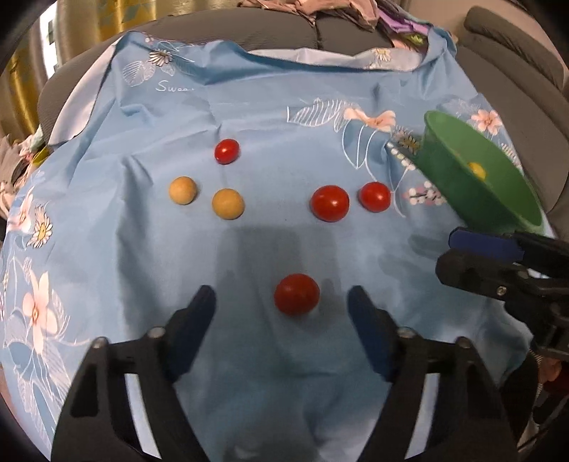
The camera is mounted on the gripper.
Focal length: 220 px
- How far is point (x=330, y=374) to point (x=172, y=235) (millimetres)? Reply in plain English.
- 160 millimetres
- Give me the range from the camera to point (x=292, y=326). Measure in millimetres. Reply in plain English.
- That's 136 millimetres.
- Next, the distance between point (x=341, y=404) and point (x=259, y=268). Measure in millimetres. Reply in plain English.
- 109 millimetres
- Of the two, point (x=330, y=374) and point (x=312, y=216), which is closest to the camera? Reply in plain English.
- Point (x=330, y=374) is closest.
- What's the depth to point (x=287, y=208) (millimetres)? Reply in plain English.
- Point (x=287, y=208) sits about 191 millimetres away.
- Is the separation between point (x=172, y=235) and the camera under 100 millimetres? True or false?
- false
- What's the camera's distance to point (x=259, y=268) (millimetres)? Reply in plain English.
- It's roughly 158 millimetres from the lens.
